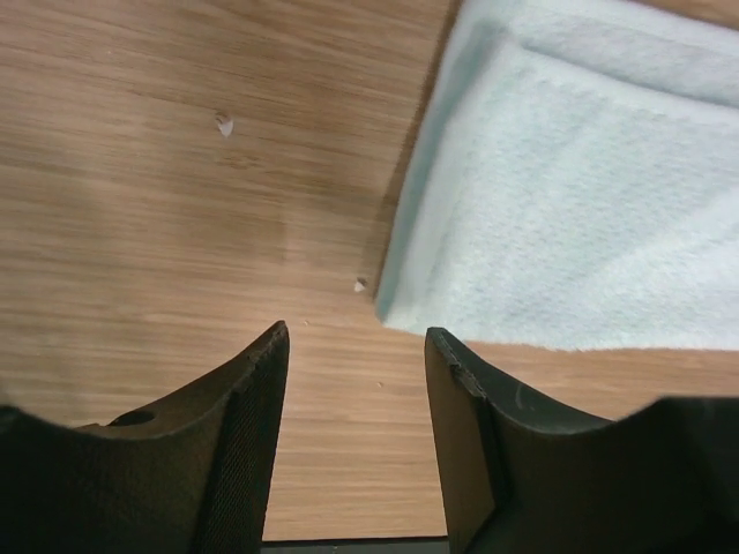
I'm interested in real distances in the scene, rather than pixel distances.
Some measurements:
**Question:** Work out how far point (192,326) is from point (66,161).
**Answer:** About 3 inches

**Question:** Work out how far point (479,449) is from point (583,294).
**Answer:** About 5 inches

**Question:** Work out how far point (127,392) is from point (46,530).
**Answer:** About 7 inches

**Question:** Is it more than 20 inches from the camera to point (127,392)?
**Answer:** No

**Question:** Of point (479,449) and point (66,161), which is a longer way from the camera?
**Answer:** Point (66,161)

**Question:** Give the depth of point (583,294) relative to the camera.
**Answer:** About 8 inches

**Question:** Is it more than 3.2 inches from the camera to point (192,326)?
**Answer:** Yes

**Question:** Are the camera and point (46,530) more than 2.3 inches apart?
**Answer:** No

